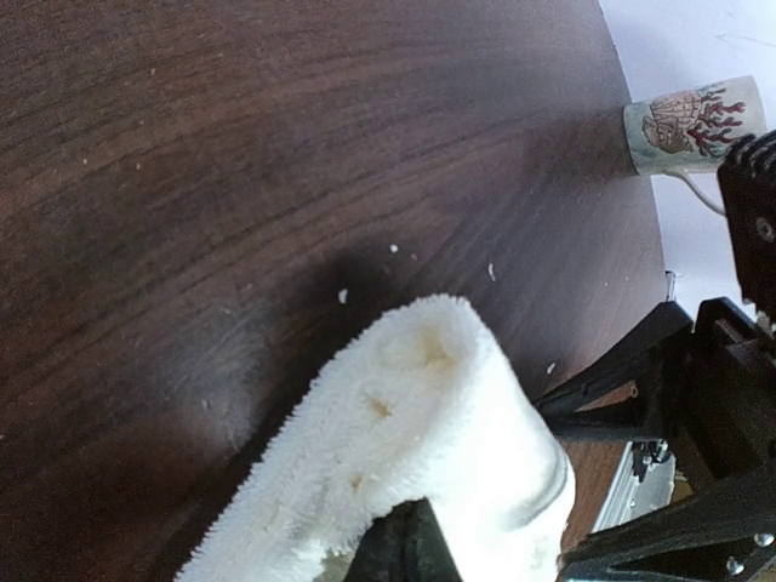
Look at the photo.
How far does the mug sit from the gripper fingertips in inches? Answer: I'd put it at 15 inches.
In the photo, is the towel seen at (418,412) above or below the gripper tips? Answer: In the photo, the towel seen at (418,412) is above the gripper tips.
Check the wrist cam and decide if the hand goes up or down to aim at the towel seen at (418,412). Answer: Should be up.
